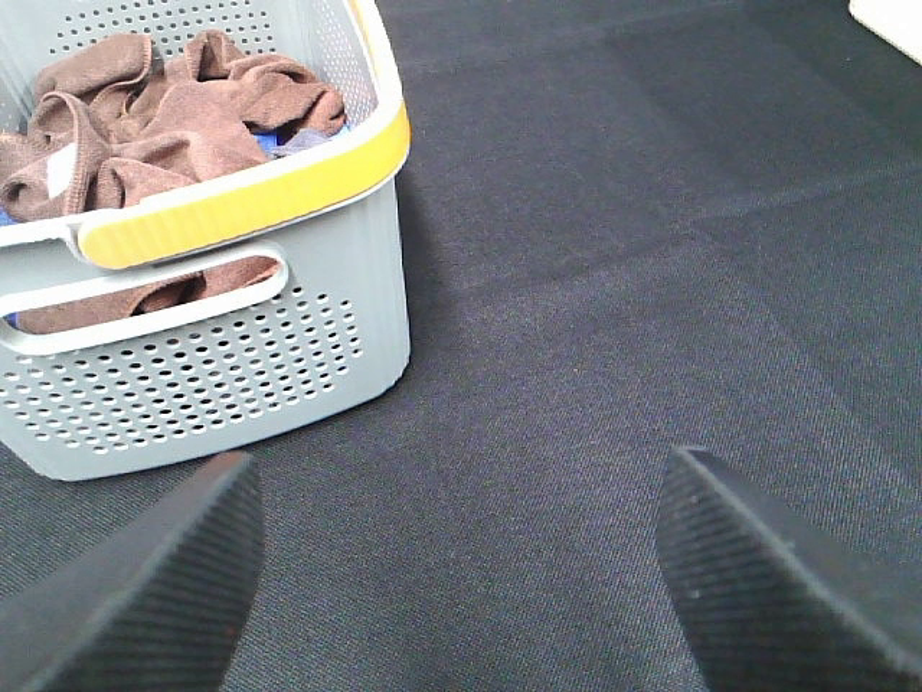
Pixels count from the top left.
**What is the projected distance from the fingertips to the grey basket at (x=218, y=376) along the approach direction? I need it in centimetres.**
22.0

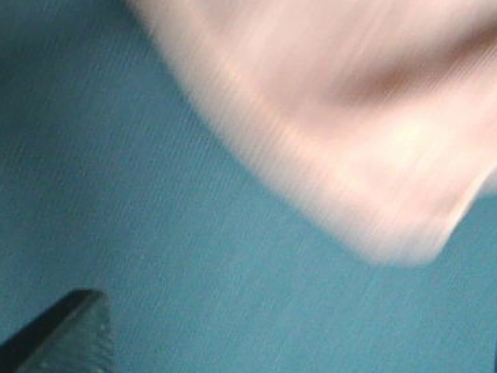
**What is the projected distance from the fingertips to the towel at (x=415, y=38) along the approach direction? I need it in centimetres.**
17.0

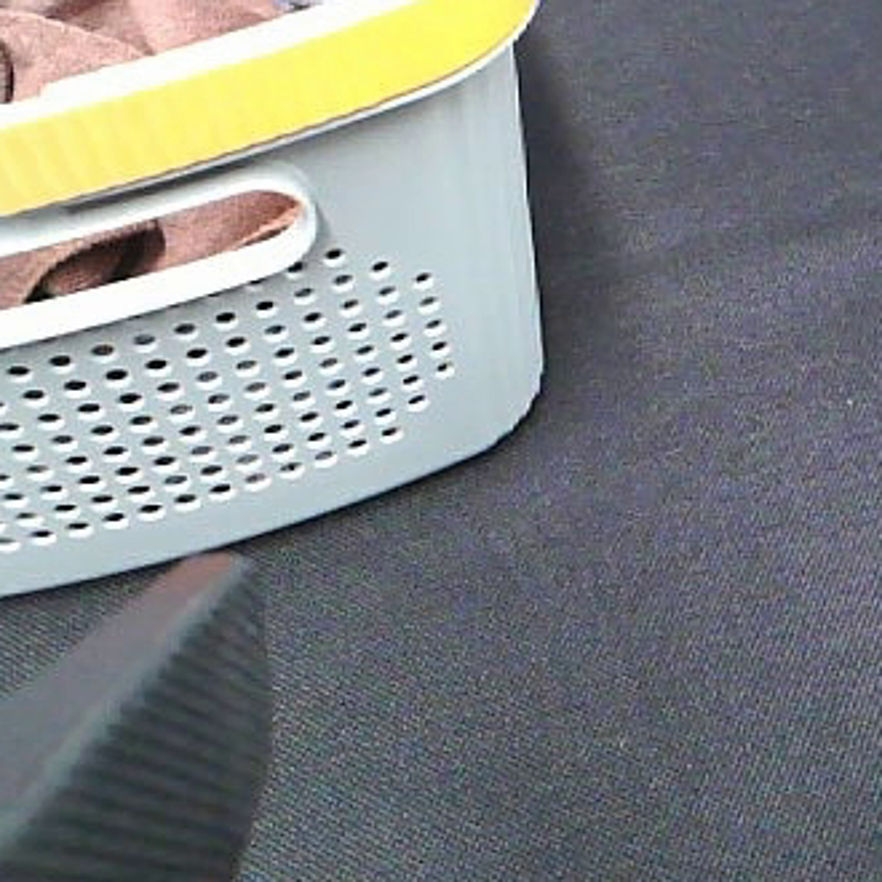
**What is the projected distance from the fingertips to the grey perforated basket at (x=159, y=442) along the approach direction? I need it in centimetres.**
22.3

